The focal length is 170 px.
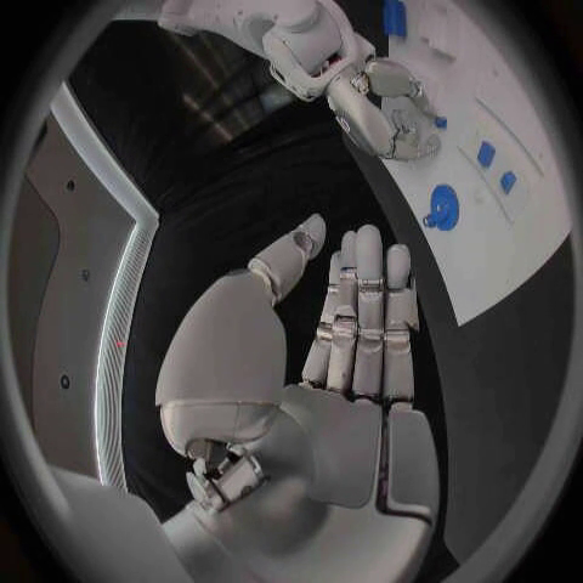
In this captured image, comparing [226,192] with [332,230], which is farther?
[226,192]

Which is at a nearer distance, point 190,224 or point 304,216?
point 304,216

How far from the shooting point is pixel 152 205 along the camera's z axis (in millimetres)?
1273

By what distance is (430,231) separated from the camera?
23.9 centimetres

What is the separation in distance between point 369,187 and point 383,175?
214mm

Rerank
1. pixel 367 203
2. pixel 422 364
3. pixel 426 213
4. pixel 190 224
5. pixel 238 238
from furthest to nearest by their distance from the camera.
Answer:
pixel 190 224 > pixel 238 238 > pixel 367 203 > pixel 422 364 > pixel 426 213

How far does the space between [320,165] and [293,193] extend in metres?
0.191

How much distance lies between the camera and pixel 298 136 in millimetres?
876

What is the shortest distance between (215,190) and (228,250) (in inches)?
22.98

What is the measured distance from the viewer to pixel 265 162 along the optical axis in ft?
3.165

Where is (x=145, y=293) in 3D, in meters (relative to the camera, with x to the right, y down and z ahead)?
(-1.284, 0.014, 1.089)

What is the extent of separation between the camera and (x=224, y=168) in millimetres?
1089

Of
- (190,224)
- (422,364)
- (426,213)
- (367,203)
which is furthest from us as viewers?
(190,224)

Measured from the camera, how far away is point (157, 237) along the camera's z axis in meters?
1.301

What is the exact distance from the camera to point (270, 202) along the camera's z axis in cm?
83.1

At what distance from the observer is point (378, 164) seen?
1.351 feet

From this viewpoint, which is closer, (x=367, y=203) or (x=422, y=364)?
(x=422, y=364)

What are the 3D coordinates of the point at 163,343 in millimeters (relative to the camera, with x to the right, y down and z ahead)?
(-813, 258, 824)

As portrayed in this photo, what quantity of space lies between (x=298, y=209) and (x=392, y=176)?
1.544 ft

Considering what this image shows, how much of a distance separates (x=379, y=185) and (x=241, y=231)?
0.689 metres

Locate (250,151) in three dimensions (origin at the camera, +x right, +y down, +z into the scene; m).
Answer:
(-0.310, -0.805, 1.007)

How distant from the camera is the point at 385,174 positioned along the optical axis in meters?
0.384

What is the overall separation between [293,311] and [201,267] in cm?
64.3
